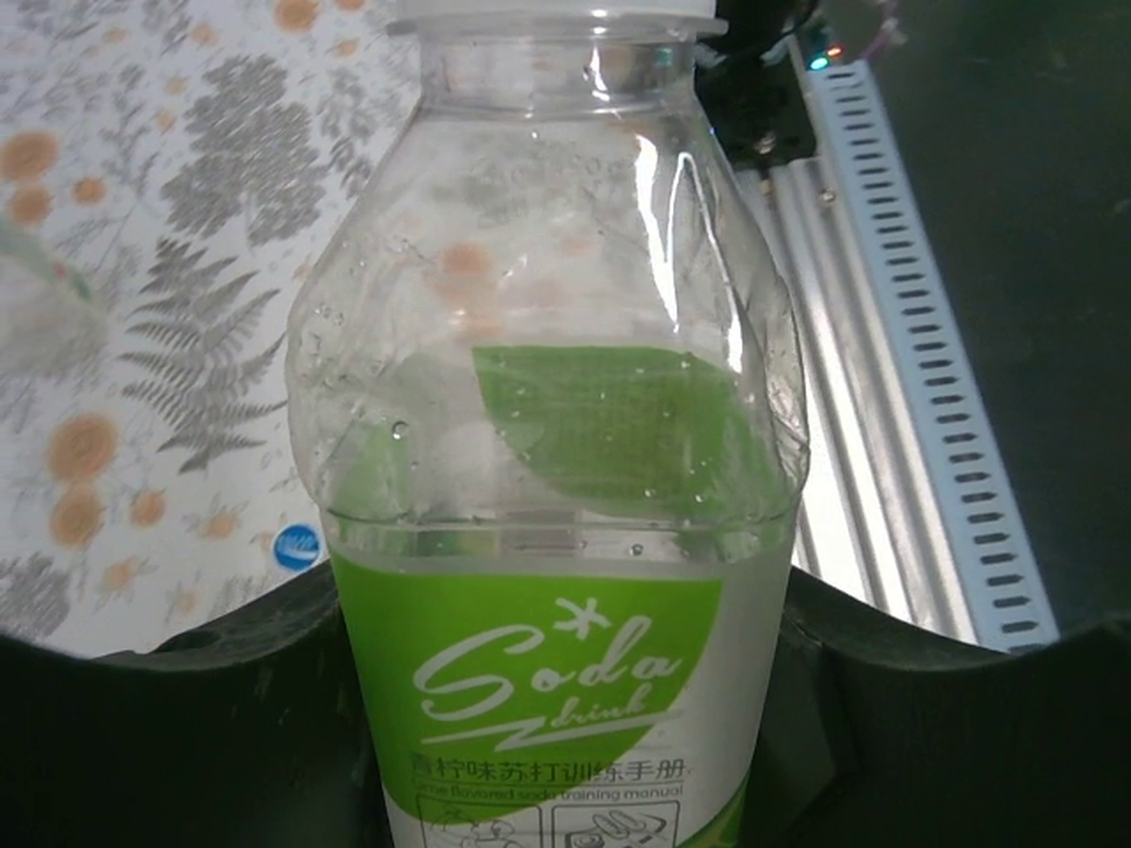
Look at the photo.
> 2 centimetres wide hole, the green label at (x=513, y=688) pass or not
No.
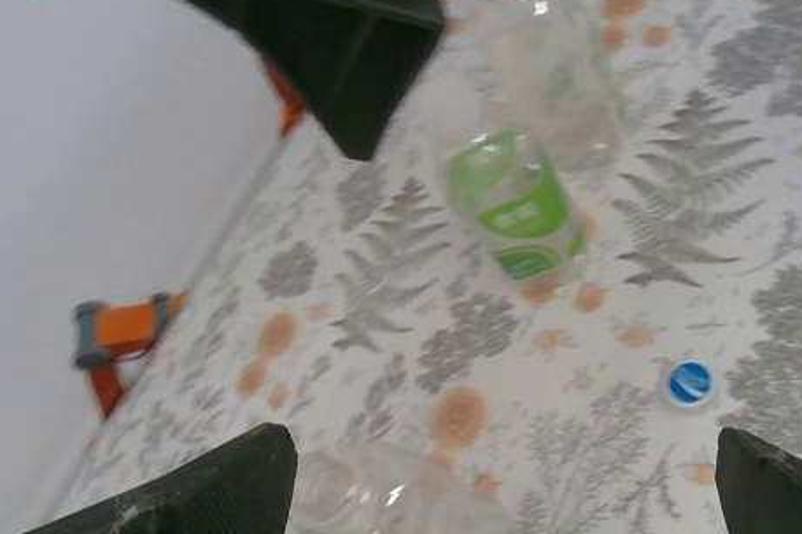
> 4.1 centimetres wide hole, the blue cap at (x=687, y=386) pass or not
Yes.
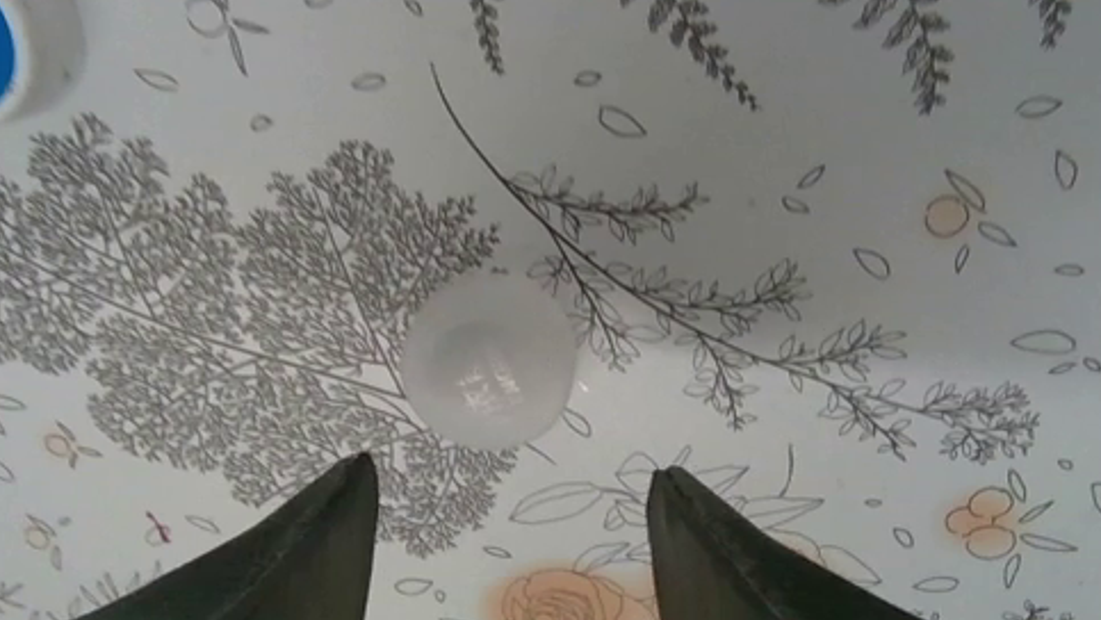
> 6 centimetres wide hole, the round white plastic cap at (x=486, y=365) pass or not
Yes.
